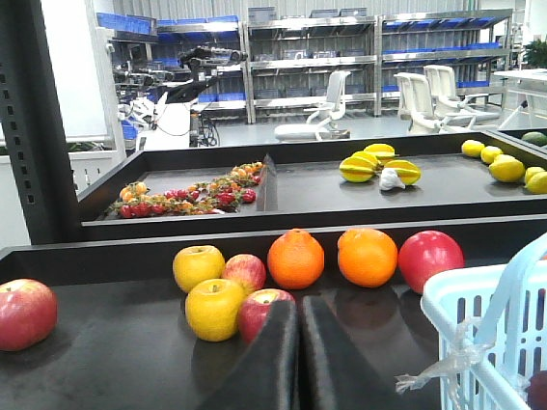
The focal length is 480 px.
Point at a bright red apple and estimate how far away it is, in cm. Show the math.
Position in the image: (29, 304)
Endpoints: (28, 279), (28, 346)
Size in pixels = 346 - 279 = 67 px
Real size ≈ 8.6 cm
Distance = focal length × real size / size in pixels = 480 × 8.6 / 67 = 61.6 cm
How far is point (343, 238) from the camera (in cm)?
74.2
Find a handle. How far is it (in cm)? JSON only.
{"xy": [515, 275], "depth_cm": 30.2}
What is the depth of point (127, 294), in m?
0.764
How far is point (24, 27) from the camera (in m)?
0.728
